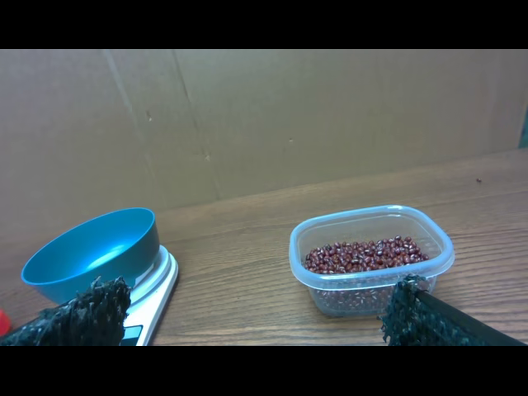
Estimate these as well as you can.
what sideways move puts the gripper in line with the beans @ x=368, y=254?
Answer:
125 millimeters right.
